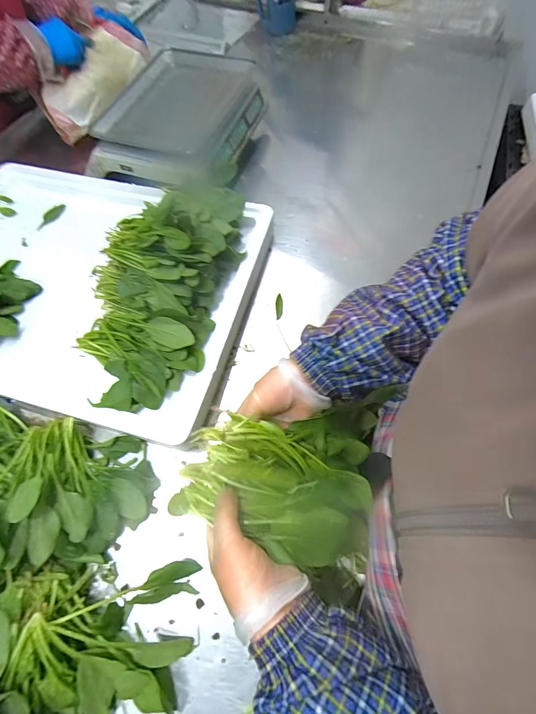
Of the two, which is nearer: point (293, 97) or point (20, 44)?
point (20, 44)

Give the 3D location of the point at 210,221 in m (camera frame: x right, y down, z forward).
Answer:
(-0.097, -0.227, 0.543)

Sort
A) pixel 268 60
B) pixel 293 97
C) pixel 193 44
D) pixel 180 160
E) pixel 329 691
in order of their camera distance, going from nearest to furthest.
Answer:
pixel 329 691
pixel 180 160
pixel 193 44
pixel 268 60
pixel 293 97

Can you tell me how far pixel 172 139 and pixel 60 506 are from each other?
62.8cm

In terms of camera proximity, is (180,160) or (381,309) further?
(180,160)

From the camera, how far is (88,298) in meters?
0.55

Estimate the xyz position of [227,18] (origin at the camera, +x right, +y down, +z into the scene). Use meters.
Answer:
(-0.133, -1.098, 1.047)

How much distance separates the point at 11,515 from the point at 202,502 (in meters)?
0.23

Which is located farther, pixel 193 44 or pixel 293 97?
pixel 293 97

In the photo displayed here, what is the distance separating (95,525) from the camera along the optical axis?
1.339 feet

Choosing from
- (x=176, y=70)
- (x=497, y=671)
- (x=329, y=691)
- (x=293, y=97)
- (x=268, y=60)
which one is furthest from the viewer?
(x=293, y=97)

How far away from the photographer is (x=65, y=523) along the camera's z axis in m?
0.40

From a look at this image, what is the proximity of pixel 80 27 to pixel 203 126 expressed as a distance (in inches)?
19.17

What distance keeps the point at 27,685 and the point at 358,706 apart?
322mm

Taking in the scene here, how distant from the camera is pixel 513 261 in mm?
200

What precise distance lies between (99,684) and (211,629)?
12.0 cm

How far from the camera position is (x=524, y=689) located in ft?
0.43

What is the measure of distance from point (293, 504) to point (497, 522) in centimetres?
19.0

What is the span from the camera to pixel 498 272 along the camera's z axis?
0.693 ft

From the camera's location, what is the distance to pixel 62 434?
43.4 cm

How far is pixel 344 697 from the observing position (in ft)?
0.69

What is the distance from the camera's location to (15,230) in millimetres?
641

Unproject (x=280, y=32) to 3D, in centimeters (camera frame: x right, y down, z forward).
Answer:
(3.7, -98.8, 98.4)
